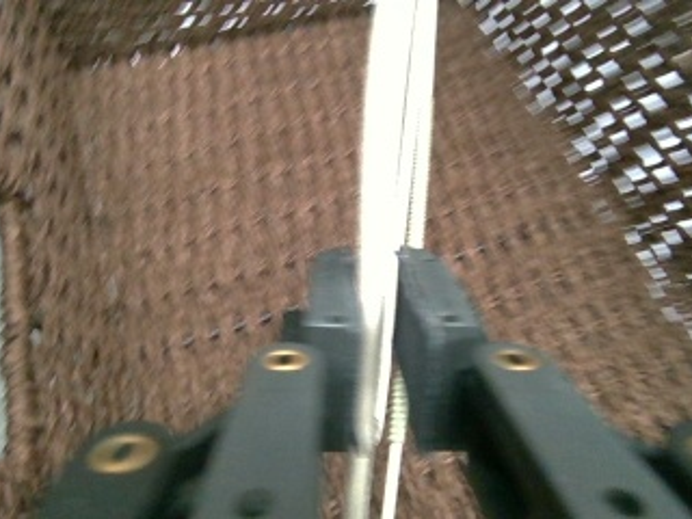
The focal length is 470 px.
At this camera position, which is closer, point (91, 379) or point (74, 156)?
point (91, 379)

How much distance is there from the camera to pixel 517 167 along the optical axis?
25.6cm

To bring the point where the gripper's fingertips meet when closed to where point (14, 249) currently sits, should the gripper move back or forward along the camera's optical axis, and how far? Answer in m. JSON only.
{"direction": "forward", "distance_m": 0.028}

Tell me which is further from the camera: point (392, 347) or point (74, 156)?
point (74, 156)

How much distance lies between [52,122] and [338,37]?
0.171m

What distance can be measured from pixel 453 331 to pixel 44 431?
0.124 metres

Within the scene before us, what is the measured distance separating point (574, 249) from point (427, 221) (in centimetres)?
7.3

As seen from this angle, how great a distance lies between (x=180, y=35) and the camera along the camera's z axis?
27.2 centimetres

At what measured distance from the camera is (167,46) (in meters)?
0.273

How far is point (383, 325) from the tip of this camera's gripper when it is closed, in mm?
21

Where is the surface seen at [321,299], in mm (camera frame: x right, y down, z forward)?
(-5, 7, 87)

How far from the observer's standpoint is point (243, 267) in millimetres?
217

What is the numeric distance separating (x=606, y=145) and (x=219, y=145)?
19.8 centimetres

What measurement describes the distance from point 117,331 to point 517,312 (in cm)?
17.9

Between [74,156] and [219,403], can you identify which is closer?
[219,403]

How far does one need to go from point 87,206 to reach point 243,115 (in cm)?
9.4

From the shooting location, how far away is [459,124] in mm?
266

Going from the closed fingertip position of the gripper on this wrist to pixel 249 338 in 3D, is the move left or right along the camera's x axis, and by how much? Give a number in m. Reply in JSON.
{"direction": "left", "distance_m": 0.046}

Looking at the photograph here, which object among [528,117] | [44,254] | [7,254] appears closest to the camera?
[7,254]

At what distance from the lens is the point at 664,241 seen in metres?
0.225

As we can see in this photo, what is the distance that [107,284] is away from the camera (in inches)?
8.14

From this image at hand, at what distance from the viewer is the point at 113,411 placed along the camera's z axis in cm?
17.6

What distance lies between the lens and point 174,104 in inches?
10.12

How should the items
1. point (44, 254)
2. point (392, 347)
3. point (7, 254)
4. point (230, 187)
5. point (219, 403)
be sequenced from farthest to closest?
point (230, 187) → point (219, 403) → point (44, 254) → point (7, 254) → point (392, 347)

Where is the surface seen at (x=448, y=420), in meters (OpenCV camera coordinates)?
(0.017, 0.027, 0.078)

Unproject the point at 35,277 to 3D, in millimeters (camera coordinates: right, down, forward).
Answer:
(-102, 6, 149)

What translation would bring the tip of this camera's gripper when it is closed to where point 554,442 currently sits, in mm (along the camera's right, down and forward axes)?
(20, 14, -58)
